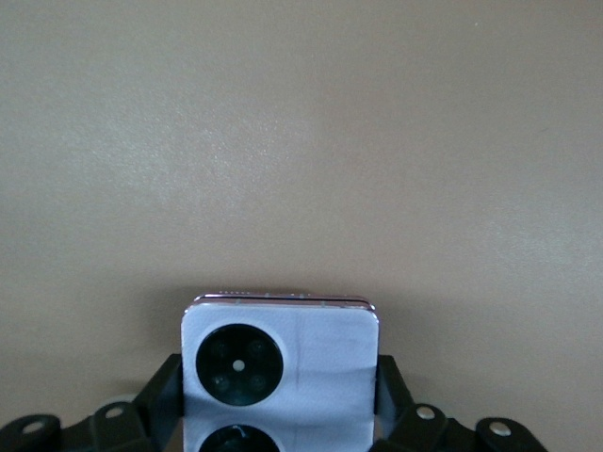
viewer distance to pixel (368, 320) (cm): 13.3
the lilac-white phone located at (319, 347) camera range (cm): 13.2
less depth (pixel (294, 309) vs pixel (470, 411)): pixel (294, 309)
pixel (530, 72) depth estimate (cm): 17.6
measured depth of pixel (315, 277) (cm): 16.3
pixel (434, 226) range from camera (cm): 17.0
